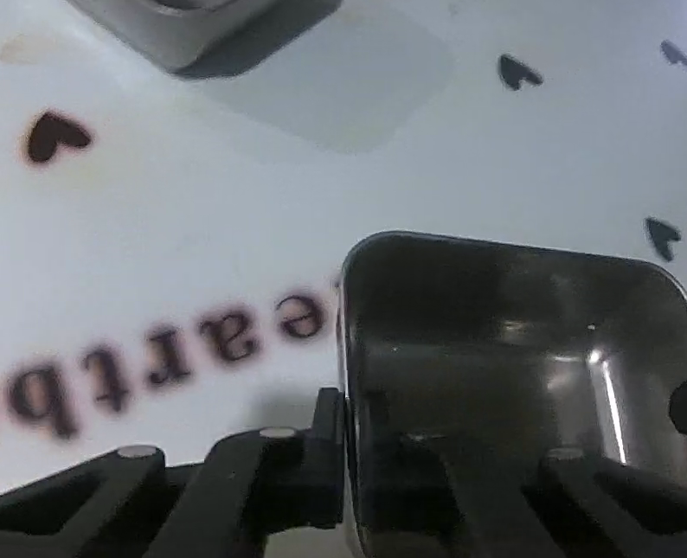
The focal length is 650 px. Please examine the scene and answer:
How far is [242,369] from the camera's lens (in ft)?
0.706

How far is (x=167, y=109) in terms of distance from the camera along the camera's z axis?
256mm

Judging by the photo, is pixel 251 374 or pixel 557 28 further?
pixel 557 28

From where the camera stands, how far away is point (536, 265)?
0.700ft

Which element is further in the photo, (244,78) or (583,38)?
(583,38)

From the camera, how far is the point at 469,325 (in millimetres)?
231

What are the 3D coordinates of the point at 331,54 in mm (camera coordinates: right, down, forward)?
(-6, -106, 296)

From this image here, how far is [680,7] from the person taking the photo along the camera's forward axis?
434mm

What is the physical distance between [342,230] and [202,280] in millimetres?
58

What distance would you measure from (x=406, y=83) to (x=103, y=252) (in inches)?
6.45

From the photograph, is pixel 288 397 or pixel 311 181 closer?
pixel 288 397

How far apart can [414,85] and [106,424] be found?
0.207 m

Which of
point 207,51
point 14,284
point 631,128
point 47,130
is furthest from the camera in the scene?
point 631,128

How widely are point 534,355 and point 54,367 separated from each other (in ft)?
0.566

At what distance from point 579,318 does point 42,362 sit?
0.192 m

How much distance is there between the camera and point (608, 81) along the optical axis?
0.349 m

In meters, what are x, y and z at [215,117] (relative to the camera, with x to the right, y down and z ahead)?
(-0.054, -0.067, 0.261)

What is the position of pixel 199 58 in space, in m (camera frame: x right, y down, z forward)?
(-0.065, -0.098, 0.273)

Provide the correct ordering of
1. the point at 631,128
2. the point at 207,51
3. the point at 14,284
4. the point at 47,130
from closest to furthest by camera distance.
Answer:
the point at 14,284 → the point at 47,130 → the point at 207,51 → the point at 631,128

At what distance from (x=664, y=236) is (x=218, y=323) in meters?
0.224

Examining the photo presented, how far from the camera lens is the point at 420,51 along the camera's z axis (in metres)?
0.315

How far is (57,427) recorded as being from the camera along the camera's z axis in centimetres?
18.9

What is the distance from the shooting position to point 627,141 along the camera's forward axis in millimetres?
328
